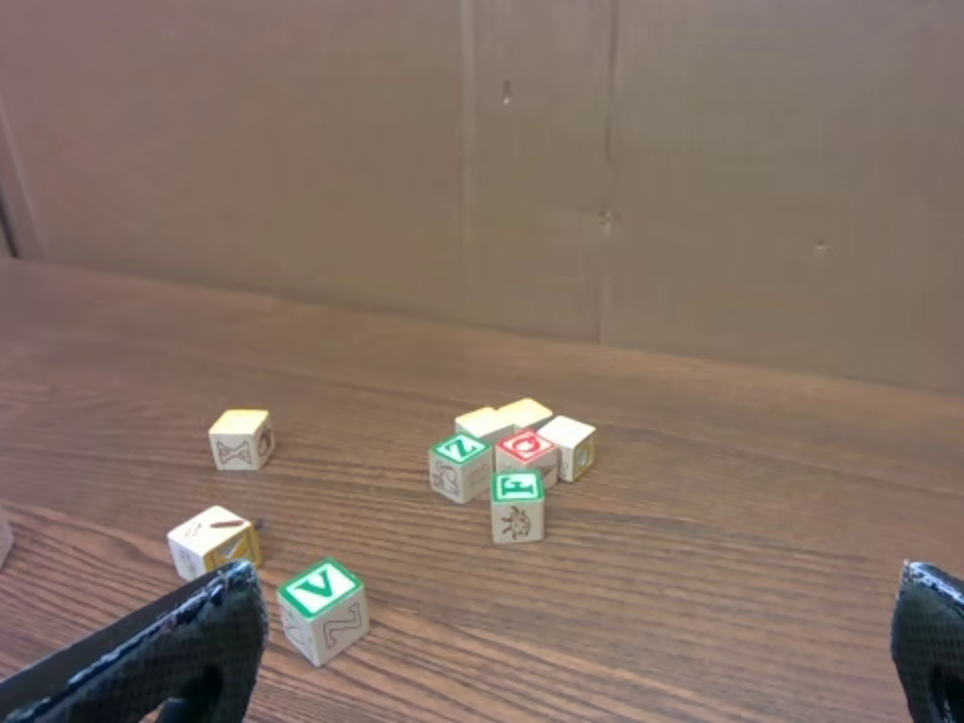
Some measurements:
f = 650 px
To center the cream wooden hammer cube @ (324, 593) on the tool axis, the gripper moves 11.8 centimetres left and 15.5 centimetres down.
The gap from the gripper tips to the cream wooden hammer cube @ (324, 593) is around 25.1 centimetres.
